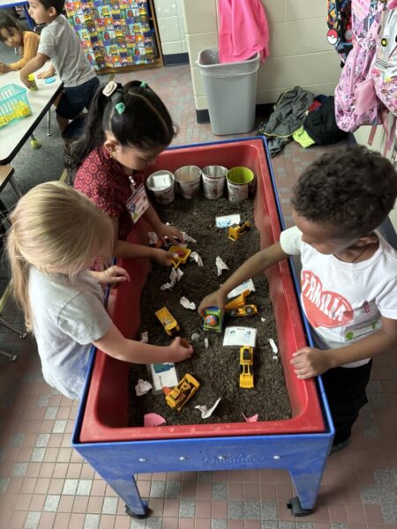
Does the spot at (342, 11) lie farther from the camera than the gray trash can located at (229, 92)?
No
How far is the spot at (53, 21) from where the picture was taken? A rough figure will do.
242 centimeters.
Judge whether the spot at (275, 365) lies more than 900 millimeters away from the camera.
Yes
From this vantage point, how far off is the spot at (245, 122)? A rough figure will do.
Its depth is about 288 centimeters.
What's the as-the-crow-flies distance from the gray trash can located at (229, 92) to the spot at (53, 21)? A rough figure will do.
The distance is about 93 centimeters.
